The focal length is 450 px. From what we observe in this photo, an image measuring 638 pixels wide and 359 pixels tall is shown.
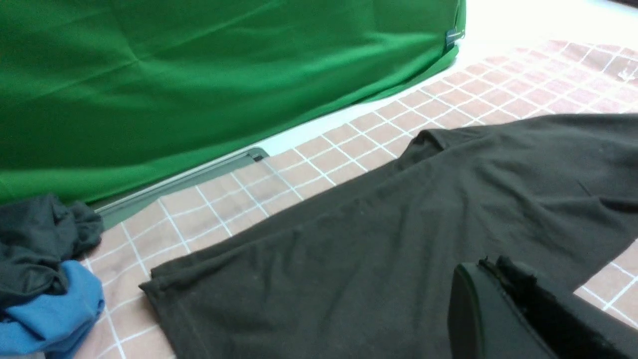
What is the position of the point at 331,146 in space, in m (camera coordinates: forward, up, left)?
(0.633, 0.054, -0.015)

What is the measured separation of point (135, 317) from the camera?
0.442 meters

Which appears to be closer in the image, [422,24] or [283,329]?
[283,329]

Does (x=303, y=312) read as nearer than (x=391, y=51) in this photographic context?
Yes

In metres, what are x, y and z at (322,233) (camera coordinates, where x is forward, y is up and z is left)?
(0.508, -0.054, -0.002)

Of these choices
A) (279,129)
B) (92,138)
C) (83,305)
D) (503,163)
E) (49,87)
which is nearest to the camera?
(83,305)

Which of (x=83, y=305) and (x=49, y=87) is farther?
(x=49, y=87)

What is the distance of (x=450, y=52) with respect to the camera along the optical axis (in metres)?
0.803

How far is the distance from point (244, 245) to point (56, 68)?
0.880 feet

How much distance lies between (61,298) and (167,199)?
0.192 metres

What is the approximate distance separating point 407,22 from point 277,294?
490mm

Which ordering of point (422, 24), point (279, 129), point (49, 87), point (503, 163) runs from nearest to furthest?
point (49, 87)
point (503, 163)
point (279, 129)
point (422, 24)

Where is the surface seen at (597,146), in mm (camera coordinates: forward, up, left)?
(599, 51, -365)

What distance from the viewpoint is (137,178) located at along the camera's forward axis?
0.576 m

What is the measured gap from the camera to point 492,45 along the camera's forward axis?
33.51 inches

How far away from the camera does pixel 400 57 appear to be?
29.05 inches

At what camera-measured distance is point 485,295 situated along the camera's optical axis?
0.098 metres

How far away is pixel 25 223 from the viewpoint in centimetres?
43.9

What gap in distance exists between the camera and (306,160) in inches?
24.12

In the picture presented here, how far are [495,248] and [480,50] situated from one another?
1.600 ft

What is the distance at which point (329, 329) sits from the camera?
1.383 ft

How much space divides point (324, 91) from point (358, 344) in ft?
1.293

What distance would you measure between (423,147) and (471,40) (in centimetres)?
38.0
